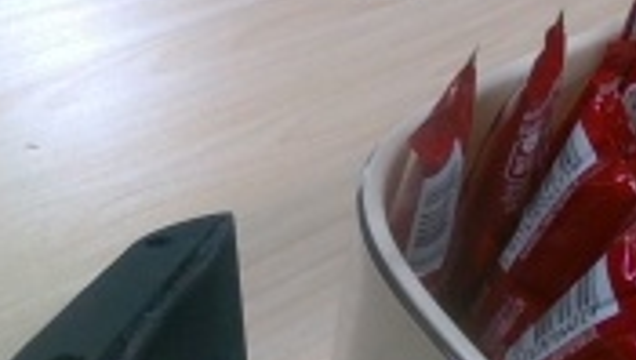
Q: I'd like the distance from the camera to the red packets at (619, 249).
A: I'd estimate 0.126 m.
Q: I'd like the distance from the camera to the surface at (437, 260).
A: I'd estimate 0.155 m.
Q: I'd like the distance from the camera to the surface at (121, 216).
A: I'd estimate 0.314 m.
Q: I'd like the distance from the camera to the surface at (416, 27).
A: I'd estimate 0.433 m.
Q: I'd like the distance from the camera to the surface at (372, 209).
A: I'd estimate 0.141 m.
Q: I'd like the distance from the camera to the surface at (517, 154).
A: I'd estimate 0.150 m.
